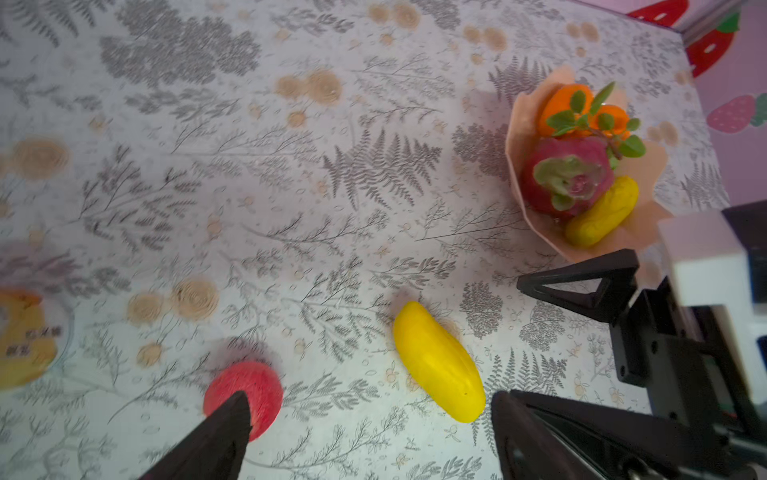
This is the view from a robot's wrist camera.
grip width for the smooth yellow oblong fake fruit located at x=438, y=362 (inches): 2
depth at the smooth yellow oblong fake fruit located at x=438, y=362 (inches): 10
